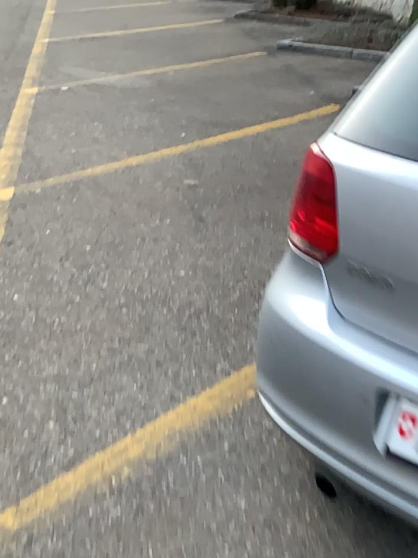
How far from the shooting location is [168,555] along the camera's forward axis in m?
2.32

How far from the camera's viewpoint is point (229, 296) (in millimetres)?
3792

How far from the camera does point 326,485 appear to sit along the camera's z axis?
2602 mm

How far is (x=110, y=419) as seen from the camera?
9.49 feet

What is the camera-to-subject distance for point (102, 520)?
2435 mm

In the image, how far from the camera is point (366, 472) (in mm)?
2147

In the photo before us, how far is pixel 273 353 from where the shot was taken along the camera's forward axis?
218 centimetres

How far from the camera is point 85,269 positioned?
4.02 metres

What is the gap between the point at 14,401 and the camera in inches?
117
